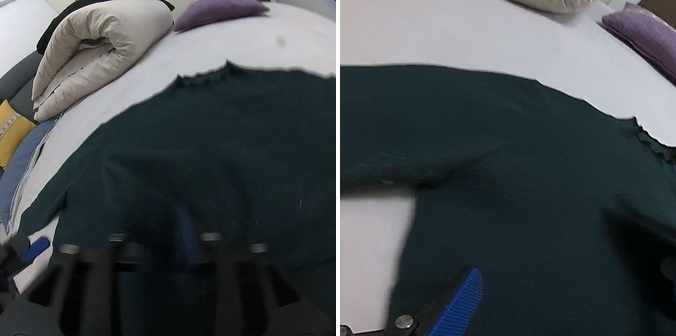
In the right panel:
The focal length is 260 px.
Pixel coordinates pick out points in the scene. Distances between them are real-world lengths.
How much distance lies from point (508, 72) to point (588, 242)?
21.2 centimetres

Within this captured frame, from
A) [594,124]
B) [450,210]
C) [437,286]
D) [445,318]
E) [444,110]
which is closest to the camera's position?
[445,318]

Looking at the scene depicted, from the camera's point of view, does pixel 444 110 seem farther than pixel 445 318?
Yes

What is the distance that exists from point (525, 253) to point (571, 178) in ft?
0.281

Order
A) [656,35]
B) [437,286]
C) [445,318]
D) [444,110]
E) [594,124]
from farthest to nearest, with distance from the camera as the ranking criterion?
[656,35]
[594,124]
[444,110]
[437,286]
[445,318]

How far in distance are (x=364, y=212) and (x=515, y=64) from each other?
249mm

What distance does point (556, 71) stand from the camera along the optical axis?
0.352 meters

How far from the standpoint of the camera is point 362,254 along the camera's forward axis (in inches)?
5.24

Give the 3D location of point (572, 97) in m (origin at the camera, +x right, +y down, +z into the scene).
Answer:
(0.075, -0.086, 0.305)

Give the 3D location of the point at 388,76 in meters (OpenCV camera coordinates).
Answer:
(-0.110, -0.081, 0.207)

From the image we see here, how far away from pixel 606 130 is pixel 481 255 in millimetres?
220

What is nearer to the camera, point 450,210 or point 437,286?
point 437,286

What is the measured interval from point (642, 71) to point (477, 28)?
44.8 cm

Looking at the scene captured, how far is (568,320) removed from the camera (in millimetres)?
147

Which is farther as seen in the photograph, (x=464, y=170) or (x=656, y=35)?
(x=656, y=35)

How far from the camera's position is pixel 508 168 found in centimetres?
20.0

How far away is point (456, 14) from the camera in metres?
0.342

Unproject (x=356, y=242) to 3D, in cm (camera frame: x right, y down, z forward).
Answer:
(-9.4, 4.0, 13.5)

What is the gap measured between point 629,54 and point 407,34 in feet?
1.895

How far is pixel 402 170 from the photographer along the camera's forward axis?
162mm

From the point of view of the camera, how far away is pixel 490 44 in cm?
32.4

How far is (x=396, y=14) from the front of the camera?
28.5cm

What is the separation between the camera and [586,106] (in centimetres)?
30.9
